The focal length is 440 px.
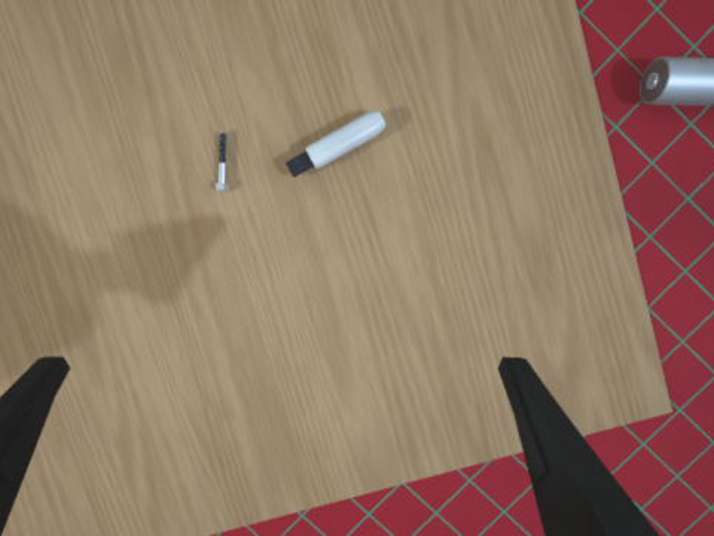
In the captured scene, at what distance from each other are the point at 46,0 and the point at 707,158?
1.129 feet

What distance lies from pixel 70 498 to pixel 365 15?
0.304m

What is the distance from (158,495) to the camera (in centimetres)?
24.2

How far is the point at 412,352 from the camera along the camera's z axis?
23.9 centimetres

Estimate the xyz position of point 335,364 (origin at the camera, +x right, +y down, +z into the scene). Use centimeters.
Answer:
(-1.2, 5.2, 23.8)

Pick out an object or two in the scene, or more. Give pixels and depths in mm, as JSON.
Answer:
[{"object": "plug", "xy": [338, 143], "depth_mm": 214}, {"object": "bolt", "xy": [222, 164], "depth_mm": 221}]

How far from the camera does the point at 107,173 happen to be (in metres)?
0.224

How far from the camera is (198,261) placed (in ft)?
0.756

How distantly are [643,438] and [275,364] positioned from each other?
0.203 metres

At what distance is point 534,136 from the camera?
230mm

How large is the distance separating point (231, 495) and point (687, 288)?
26.9cm

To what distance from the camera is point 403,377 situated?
0.240 metres

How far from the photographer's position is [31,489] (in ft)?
0.784

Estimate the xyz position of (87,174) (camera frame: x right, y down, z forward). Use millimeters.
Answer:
(-142, -49, 224)

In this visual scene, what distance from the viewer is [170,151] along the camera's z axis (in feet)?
0.736
